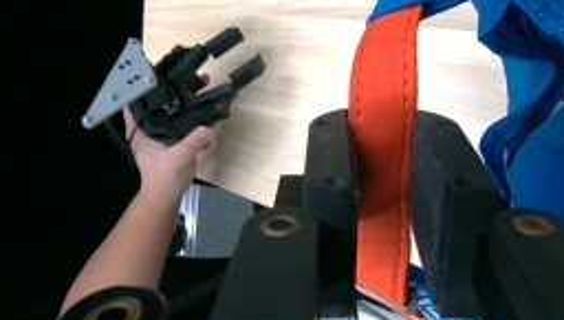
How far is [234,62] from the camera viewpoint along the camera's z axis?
573mm

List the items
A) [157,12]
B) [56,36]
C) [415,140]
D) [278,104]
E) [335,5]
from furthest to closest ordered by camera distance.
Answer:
[56,36] → [157,12] → [278,104] → [335,5] → [415,140]

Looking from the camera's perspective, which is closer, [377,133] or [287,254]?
[287,254]

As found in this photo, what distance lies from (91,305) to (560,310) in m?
0.055

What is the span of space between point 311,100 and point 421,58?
0.134 metres

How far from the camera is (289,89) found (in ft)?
1.707

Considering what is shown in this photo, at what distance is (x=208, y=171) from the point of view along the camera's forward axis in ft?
2.081

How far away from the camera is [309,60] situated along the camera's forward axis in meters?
0.495

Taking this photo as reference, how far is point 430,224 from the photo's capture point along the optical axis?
8.4 centimetres

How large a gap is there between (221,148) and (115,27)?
419 millimetres

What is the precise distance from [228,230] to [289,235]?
1623 mm

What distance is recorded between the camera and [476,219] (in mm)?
74

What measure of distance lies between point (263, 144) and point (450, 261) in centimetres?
48.4

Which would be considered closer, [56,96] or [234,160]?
[234,160]

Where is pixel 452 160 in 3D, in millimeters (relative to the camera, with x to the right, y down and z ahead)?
(30, 0, 81)

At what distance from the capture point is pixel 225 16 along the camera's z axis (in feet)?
1.884

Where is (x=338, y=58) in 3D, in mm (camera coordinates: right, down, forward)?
(57, -101, 470)

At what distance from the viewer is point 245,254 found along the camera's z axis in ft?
0.222

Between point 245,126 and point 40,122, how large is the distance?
1.523 feet

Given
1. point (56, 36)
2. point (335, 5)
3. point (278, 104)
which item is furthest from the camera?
point (56, 36)

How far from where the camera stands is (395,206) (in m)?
0.110

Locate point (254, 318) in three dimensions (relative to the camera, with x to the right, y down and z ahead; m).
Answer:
(-0.003, 0.018, 0.057)
